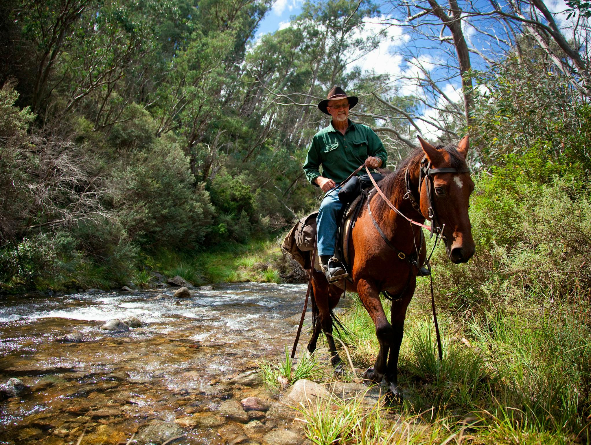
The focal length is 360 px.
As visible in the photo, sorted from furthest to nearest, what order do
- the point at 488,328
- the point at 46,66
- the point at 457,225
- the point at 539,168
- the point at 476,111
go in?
the point at 46,66, the point at 476,111, the point at 539,168, the point at 488,328, the point at 457,225

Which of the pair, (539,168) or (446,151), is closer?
(446,151)

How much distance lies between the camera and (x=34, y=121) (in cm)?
1398

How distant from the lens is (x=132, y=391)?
3594mm

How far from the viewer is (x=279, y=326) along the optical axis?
7445 mm

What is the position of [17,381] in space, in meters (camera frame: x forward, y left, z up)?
(3.57, 2.75, -1.58)

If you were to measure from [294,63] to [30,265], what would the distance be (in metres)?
28.5

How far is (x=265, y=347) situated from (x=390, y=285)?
2.92 m

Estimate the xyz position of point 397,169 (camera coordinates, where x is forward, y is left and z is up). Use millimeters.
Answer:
(3422, -974, 507)

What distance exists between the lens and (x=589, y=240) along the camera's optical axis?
3.91 meters

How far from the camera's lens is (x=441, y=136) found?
12305 millimetres

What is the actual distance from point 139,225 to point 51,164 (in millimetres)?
4469

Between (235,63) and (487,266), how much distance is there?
3423cm

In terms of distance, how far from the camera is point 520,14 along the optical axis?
8.51m

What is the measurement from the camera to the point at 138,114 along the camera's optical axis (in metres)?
19.8

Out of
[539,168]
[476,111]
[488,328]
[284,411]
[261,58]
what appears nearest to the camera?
[284,411]

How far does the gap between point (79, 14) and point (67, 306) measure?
10.9m

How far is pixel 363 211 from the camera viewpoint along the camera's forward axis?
12.5 feet

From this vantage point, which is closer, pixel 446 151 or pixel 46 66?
pixel 446 151

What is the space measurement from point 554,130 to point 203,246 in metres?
17.4

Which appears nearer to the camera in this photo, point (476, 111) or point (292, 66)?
point (476, 111)

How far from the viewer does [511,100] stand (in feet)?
22.0

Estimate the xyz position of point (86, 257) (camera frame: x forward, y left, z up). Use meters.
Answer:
(11.92, 6.93, -1.15)
